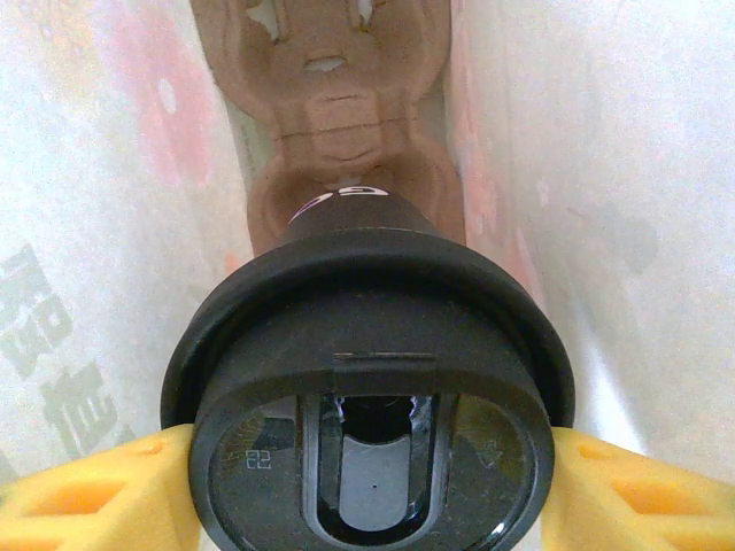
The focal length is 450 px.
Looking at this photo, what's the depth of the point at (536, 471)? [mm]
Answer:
The point at (536, 471) sits about 78 millimeters away.
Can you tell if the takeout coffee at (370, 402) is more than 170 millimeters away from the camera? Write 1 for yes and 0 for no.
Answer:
0
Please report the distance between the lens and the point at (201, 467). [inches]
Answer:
3.0 inches, roughly.
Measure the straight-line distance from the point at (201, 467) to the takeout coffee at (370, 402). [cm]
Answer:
Just about 3.0 centimeters.
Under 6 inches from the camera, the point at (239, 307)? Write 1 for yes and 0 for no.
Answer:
1
